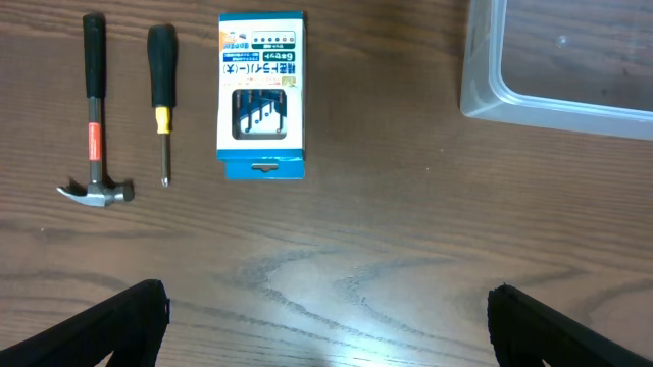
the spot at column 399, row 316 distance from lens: 30.5 centimeters
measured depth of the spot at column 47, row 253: 32.2 centimeters
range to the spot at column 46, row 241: 32.2 centimeters
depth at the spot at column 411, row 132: 30.8 centimeters
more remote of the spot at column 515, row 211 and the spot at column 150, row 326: the spot at column 515, row 211
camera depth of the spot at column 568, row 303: 29.7 centimeters
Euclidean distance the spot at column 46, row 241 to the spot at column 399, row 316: 35.0 centimeters
